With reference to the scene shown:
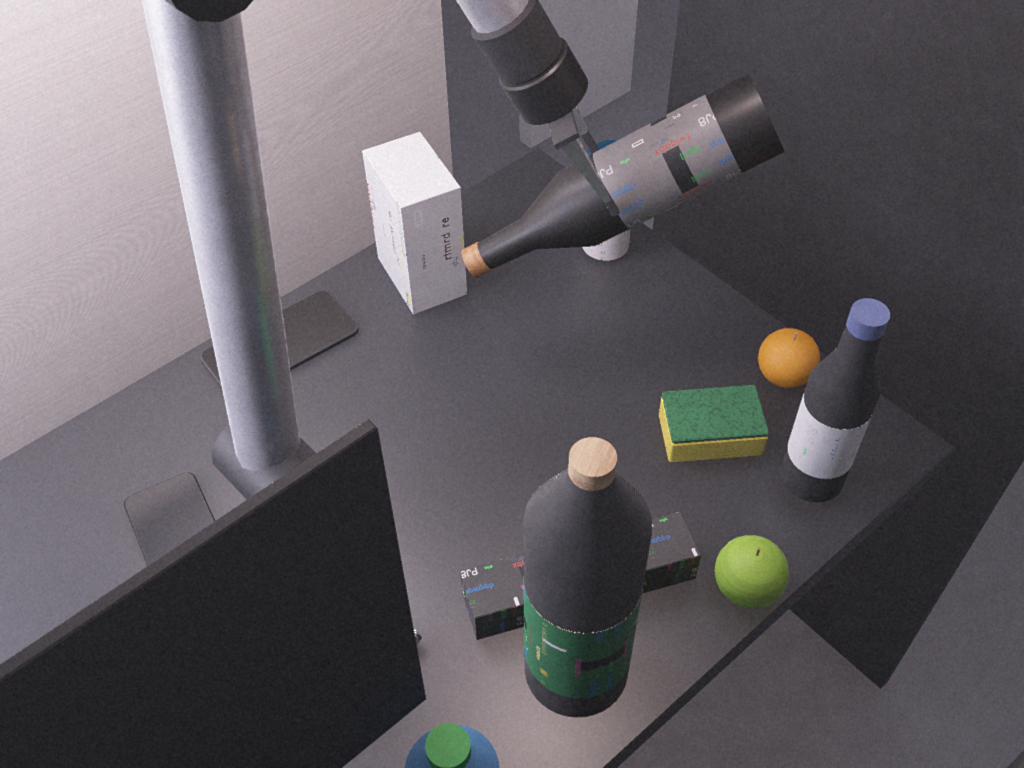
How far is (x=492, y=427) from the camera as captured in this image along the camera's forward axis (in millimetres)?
1093

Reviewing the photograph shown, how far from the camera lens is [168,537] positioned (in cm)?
100.9

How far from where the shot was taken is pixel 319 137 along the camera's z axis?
4.509ft

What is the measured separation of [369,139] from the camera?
1436 millimetres

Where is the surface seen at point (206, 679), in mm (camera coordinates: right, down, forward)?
(-161, 156, 582)

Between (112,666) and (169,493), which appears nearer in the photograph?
(112,666)

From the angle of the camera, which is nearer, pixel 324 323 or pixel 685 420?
pixel 685 420

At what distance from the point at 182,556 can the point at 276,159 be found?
3.034ft

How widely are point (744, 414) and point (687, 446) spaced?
0.211 ft

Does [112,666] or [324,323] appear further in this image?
[324,323]

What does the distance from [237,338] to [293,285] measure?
0.78 metres

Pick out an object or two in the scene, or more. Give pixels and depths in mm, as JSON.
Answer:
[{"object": "bottle", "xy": [836, 408], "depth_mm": 926}]

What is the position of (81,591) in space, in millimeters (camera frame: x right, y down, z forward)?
(-384, 185, 984)

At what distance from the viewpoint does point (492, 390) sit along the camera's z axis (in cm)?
112.2

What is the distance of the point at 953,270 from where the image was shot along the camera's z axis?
128.6 centimetres

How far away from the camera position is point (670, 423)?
1.05m

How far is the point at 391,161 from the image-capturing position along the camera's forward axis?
3.643 feet

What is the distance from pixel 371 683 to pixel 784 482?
48.3 cm
